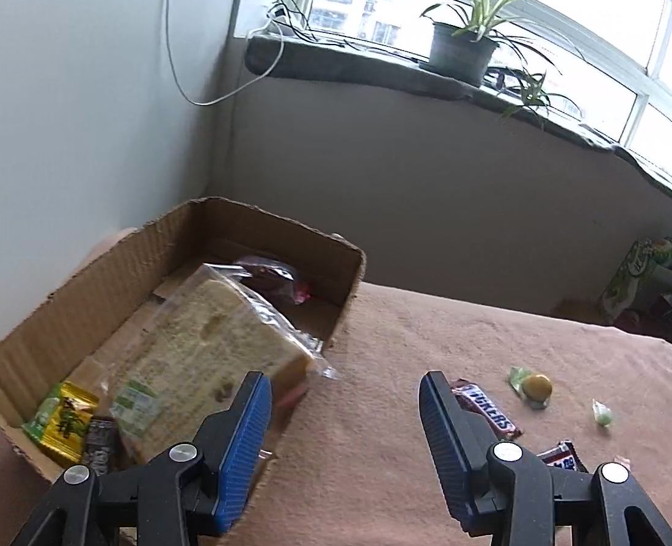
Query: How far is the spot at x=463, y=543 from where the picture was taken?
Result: approx. 18 centimeters
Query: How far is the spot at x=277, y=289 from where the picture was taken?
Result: approx. 29 centimeters
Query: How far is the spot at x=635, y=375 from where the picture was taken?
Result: approx. 34 centimeters
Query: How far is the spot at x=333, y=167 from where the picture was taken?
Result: approx. 74 centimeters
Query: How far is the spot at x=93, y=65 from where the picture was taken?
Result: approx. 25 centimeters
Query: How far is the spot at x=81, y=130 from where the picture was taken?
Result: approx. 27 centimeters
